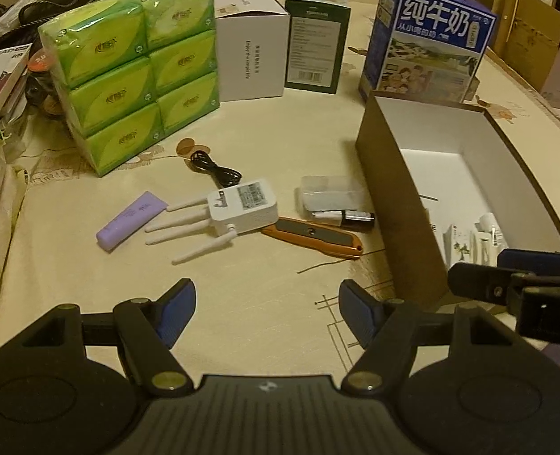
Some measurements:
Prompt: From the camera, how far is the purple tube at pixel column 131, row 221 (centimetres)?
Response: 41.7 centimetres

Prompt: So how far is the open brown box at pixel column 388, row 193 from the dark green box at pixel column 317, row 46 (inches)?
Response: 14.0 inches

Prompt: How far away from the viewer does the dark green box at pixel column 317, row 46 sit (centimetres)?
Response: 58.8 centimetres

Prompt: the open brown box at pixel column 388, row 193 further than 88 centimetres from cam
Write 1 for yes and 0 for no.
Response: 0

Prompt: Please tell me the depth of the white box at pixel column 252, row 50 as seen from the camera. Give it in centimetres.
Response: 54.6 centimetres

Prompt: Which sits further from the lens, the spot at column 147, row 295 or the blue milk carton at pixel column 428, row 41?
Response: the blue milk carton at pixel column 428, row 41

